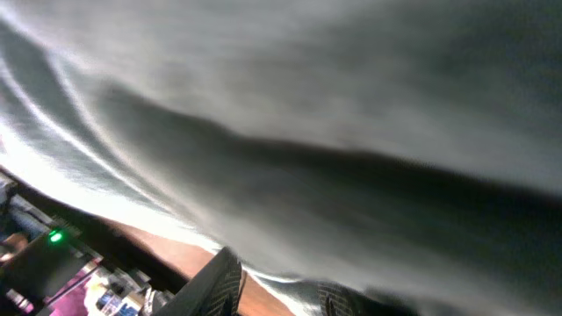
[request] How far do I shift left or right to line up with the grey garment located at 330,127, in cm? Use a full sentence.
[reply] Lining my fingers up with the grey garment located at 330,127 takes a sideways move of 1.2 cm to the right.
